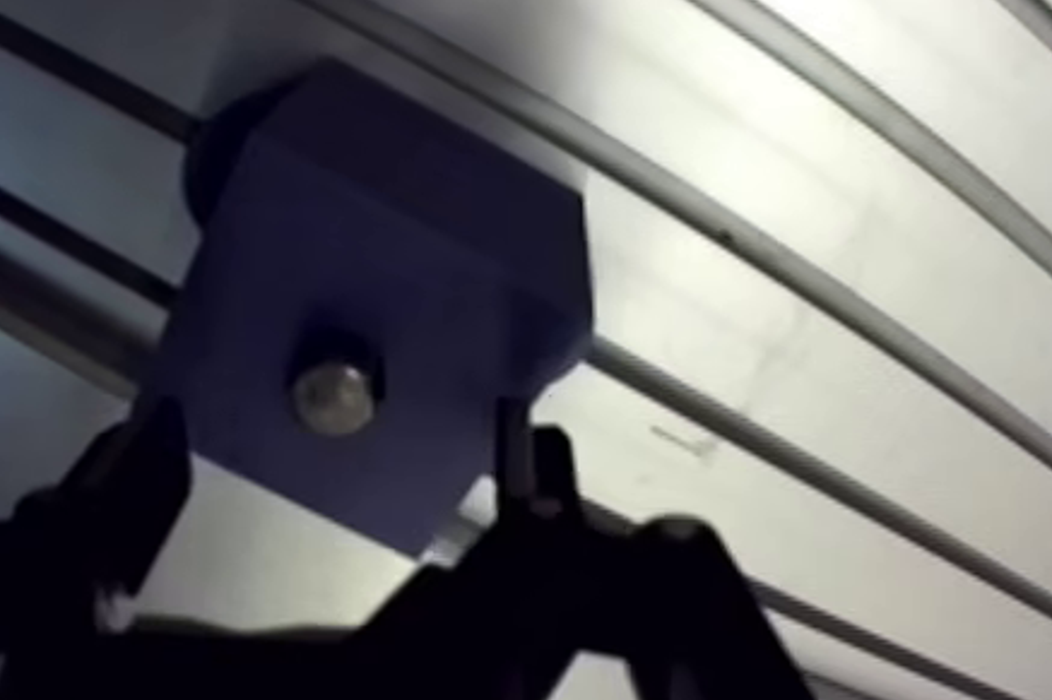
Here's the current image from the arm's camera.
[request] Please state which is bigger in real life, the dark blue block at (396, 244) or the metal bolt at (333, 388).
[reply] dark blue block
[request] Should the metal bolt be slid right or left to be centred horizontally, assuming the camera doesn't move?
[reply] right
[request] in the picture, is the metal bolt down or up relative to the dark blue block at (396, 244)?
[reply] down
